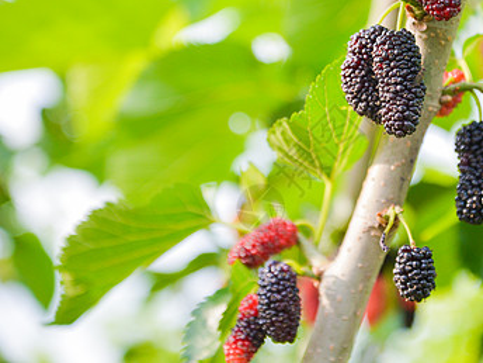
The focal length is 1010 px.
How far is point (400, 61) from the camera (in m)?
0.243
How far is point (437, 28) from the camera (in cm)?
26.2
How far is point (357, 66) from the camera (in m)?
0.248
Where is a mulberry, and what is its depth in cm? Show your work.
Pixel: (399, 82)
Endpoints: (395, 31), (402, 137)
Size in pixels = sqrt((402 - 395)**2 + (137 - 31)**2) = 106 px
Actual size ~ 2.5 cm
Depth = focal length * actual size / size in pixels = 1010 * 2.5 / 106 = 23.8 cm
